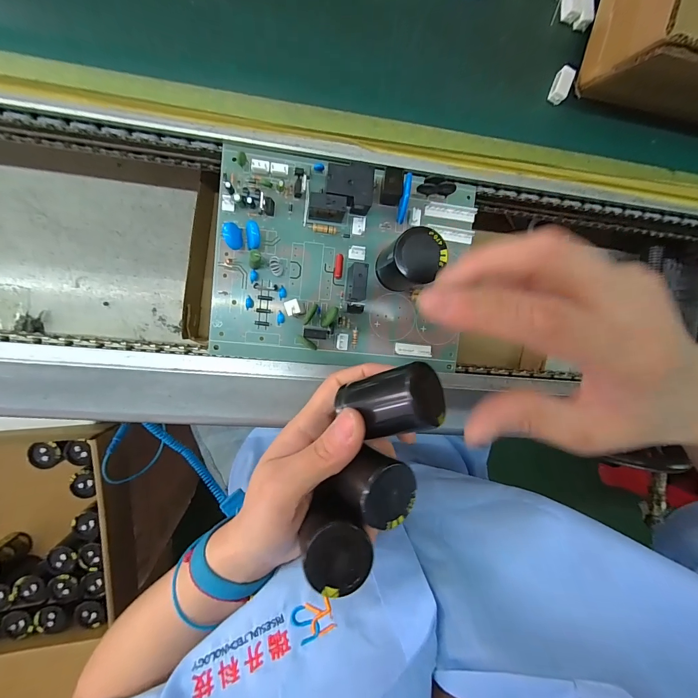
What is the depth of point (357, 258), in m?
0.20
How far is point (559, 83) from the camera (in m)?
0.25
